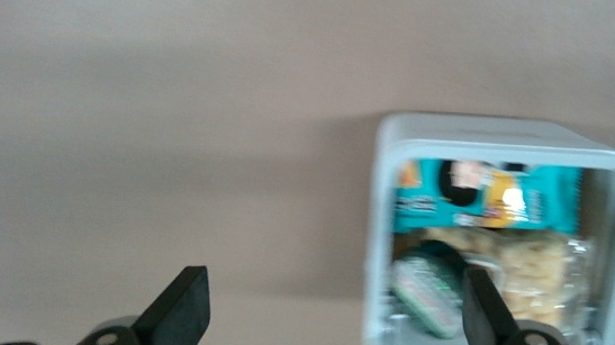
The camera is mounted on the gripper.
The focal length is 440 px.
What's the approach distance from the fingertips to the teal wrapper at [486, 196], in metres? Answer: ~0.083 metres
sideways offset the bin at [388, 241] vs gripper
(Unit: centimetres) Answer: 2.4 centimetres to the right
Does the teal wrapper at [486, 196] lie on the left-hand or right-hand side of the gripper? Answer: right
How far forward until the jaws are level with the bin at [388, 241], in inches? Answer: ~3.2 inches
